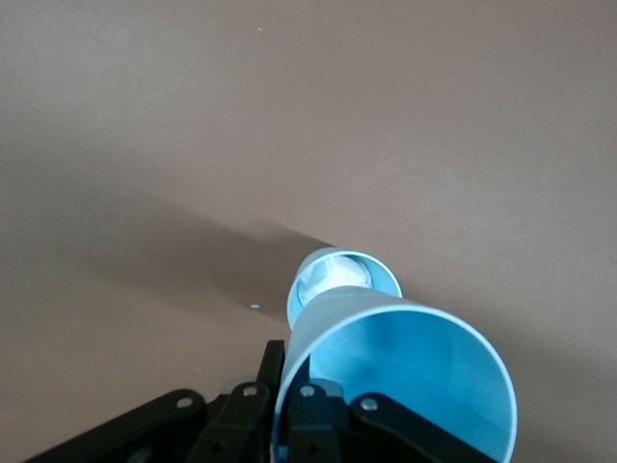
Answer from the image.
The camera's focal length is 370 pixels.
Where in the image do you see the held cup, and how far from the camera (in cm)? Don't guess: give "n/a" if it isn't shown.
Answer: [405, 381], 18.7 centimeters
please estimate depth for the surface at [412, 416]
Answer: I'd say 10.5 centimeters.
